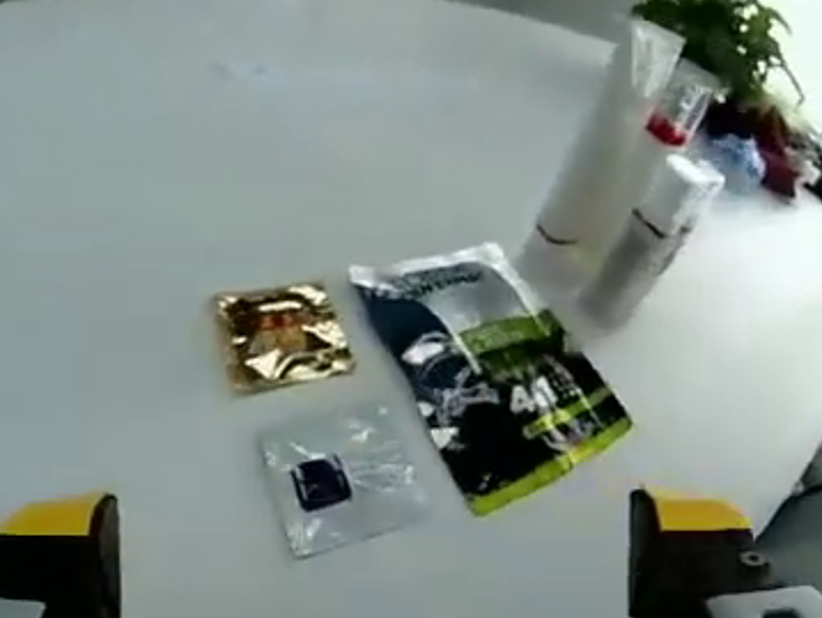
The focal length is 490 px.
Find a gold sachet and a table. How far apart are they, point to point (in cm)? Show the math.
Gold sachet: at (281, 334), depth ≈ 25.5 cm
Table: at (37, 233), depth ≈ 26.8 cm
Difference in the image plane ≈ 18.2 cm
Depth difference = 26.8 − 25.5 = 1.3 cm
Distance = √(difference in the image plane² + depth difference²) = √(18.2² + 1.3²) = 18.2 cm
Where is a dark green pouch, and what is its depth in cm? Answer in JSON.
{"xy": [492, 375], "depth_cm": 25.6}
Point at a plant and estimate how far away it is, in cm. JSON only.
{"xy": [719, 21], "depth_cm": 63.7}
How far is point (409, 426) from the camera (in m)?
0.23
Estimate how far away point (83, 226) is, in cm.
28.1
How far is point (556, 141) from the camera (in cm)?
51.9
